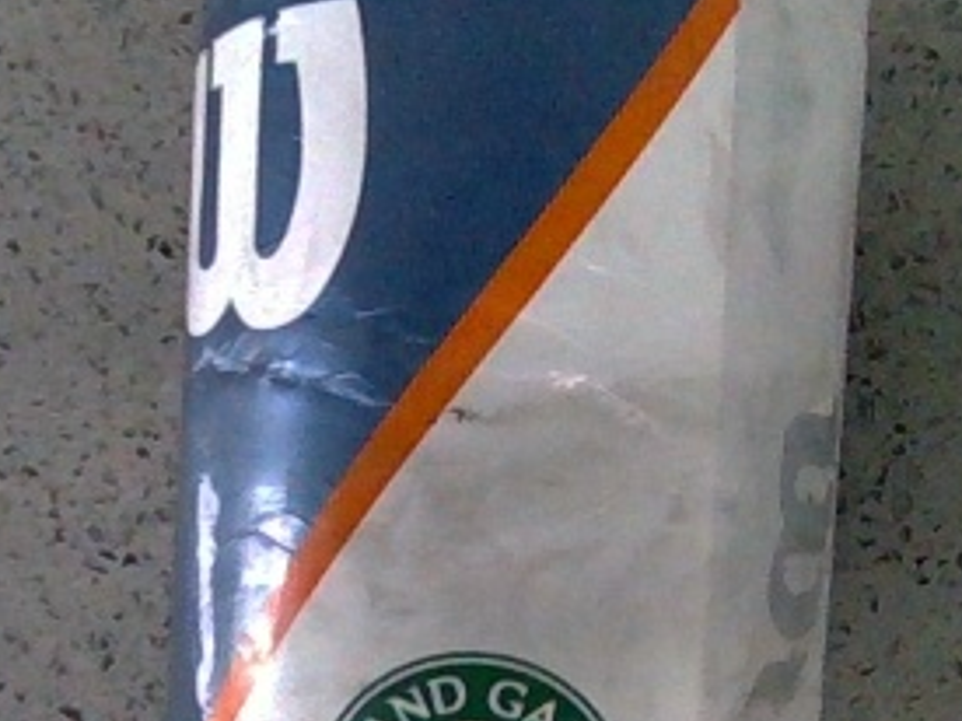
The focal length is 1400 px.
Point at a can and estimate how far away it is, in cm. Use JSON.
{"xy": [526, 103], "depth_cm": 12.0}
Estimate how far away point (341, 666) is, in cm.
12.7
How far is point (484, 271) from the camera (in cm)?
12.2
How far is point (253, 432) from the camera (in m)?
0.131
